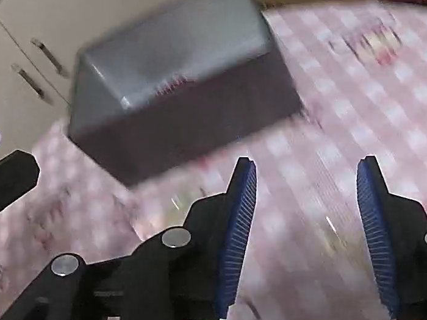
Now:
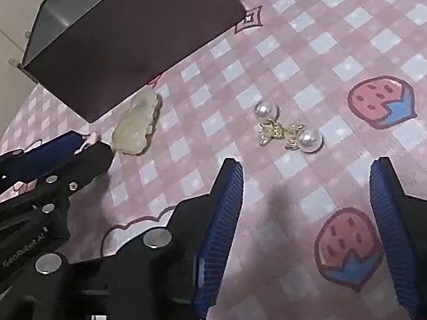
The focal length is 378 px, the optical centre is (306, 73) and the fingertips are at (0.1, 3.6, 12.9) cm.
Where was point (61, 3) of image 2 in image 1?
[111, 66]
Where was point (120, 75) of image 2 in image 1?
[164, 146]
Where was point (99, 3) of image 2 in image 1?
[166, 92]
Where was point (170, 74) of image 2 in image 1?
[219, 156]
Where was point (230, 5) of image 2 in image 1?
[291, 99]
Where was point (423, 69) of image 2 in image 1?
out of view
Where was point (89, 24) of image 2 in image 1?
[150, 109]
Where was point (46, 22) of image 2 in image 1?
[94, 86]
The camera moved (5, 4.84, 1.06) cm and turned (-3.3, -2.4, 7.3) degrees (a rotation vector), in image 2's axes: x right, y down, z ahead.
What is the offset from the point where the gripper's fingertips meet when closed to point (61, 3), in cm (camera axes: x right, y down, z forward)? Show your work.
Same point in image 1: (111, 66)
Lens distortion: too large to triangulate
Depth by eye ~ 26.3 cm
Right of the camera ~ -20.4 cm
Down from the camera ~ -5.8 cm
From the fingertips = (right, down, depth) - fingertips = (-20.4, -5.8, 26.3) - (0.1, 3.6, 12.9) = (-20.5, -9.4, 13.4) cm
Would closing now pinch that exact spot? no
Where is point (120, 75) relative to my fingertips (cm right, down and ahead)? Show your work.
Same point in image 1: (164, 146)
Lens distortion: too large to triangulate
Depth by eye ~ 23.0 cm
Right of the camera ~ -12.4 cm
Down from the camera ~ 0.1 cm
From the fingertips = (right, down, depth) - fingertips = (-12.4, 0.1, 23.0) - (0.1, 3.6, 12.9) = (-12.5, -3.5, 10.1) cm
Would closing now pinch that exact spot? no
